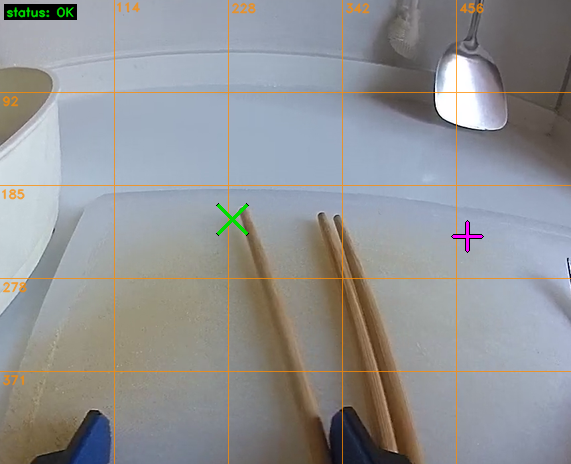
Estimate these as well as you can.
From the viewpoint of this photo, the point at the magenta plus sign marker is 222 mm away.
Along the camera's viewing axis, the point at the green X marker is 207 mm out.
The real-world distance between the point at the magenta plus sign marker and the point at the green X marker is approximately 134 mm.
